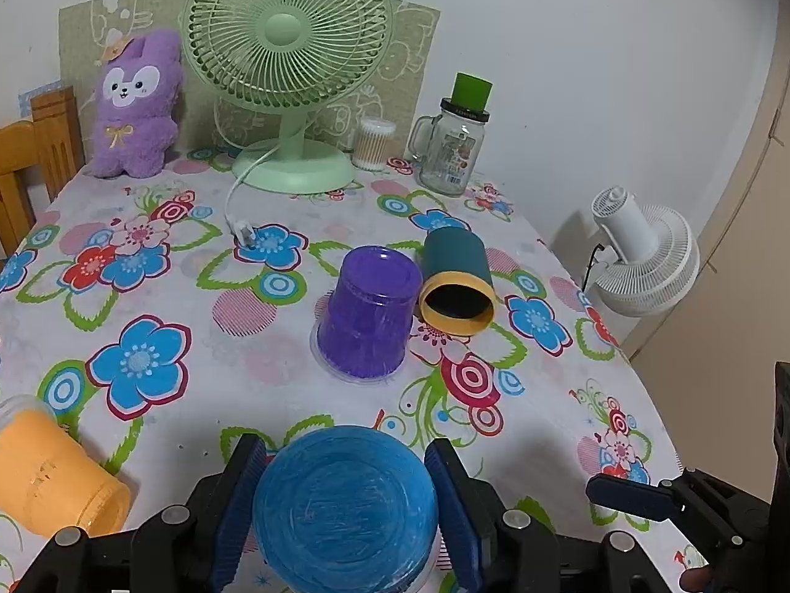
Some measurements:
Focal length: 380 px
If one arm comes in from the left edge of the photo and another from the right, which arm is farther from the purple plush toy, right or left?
right

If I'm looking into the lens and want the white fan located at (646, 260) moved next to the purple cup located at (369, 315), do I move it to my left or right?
right

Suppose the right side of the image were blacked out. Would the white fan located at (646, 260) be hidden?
yes

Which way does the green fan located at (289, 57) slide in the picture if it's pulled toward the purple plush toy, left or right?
left

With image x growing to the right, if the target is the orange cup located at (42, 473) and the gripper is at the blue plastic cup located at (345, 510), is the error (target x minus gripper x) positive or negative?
negative

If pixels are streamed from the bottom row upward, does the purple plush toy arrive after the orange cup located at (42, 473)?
yes

